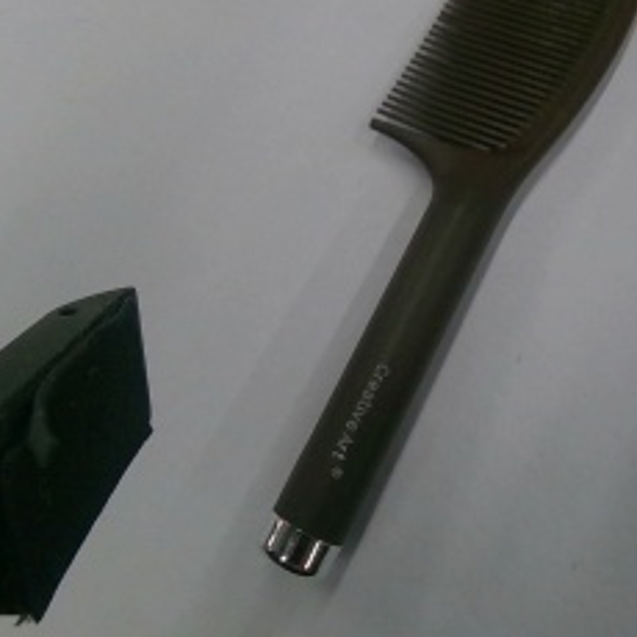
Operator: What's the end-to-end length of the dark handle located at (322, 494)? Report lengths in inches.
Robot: 3.7 in
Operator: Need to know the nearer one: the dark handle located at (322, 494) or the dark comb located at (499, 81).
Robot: the dark handle
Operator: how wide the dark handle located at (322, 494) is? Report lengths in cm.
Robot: 1.7 cm
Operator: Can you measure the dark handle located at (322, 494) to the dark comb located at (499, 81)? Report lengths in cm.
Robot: 12.1 cm
